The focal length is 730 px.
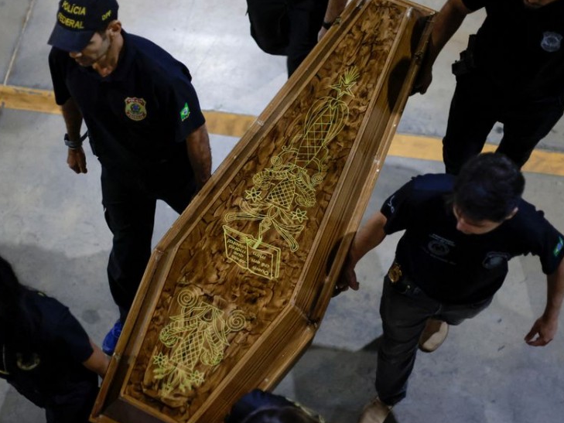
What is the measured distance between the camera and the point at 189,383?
2.61 metres

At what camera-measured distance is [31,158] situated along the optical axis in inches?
161

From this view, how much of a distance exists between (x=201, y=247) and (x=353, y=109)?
3.03 ft

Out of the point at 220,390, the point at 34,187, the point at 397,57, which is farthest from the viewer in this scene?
the point at 34,187

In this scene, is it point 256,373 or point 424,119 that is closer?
point 256,373

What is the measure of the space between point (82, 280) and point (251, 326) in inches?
53.2

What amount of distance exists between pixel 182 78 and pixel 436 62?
7.28 ft

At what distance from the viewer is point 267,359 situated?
2701mm

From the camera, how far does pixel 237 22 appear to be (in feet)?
15.2

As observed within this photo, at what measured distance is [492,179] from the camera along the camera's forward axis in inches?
85.6

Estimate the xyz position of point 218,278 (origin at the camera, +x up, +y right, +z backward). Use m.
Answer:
(-0.26, -0.24, -2.81)

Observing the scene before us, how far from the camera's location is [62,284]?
3.71m

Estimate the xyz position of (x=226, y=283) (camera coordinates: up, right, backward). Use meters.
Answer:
(-0.28, -0.21, -2.80)

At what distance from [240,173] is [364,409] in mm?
1238

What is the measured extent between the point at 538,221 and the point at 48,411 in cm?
187

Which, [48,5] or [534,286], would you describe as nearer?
[534,286]

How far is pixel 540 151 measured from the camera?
4155mm

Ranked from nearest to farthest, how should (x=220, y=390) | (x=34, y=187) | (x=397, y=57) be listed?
(x=220, y=390) → (x=397, y=57) → (x=34, y=187)

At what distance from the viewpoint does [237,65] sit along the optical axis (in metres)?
4.46

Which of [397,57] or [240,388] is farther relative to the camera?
[397,57]

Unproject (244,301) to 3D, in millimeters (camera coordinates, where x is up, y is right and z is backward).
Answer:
(-342, -144, -2771)

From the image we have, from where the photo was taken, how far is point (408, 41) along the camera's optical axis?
3.41 meters

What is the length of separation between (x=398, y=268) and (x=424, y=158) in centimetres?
156
